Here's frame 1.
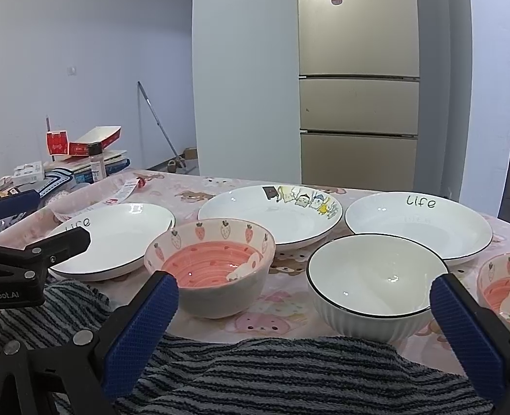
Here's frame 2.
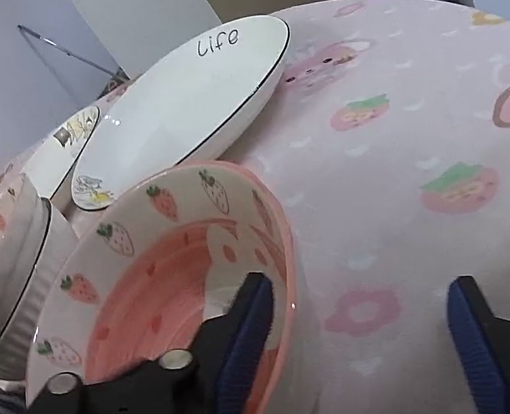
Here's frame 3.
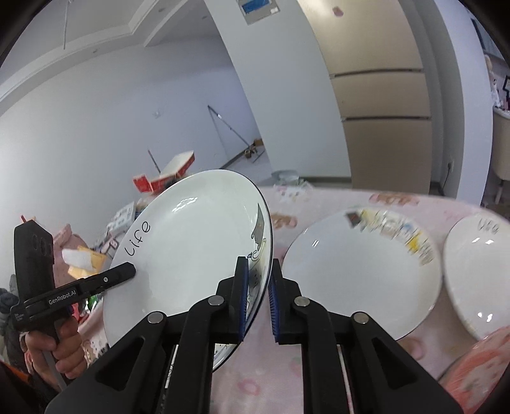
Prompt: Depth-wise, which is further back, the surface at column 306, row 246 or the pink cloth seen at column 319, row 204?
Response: The pink cloth seen at column 319, row 204 is the more distant one.

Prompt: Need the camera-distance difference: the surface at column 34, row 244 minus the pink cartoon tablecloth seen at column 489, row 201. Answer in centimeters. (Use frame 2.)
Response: That's about 4.6cm.

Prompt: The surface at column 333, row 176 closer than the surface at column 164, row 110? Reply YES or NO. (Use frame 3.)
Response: YES

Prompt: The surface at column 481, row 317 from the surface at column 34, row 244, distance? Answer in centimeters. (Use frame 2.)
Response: It's about 19.3cm.

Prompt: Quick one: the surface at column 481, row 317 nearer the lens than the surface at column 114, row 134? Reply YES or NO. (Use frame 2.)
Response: YES

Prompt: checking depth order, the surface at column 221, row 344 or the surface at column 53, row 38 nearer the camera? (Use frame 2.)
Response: The surface at column 221, row 344 is in front.

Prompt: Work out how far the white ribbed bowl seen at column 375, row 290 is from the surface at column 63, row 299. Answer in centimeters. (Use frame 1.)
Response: 28.8cm or so.

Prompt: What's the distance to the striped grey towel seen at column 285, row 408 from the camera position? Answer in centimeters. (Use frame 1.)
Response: I'd estimate 13.2cm.

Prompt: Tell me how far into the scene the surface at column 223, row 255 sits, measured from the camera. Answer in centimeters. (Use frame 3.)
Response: 15.4cm from the camera.

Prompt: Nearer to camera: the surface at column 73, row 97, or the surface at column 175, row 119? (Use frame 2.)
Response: The surface at column 175, row 119 is nearer the lens.

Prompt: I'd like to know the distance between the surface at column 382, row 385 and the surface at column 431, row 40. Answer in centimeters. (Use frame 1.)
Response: Best guess: 179.5cm.

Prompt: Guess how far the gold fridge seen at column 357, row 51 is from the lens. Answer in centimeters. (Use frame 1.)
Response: Depth: 105.6cm.

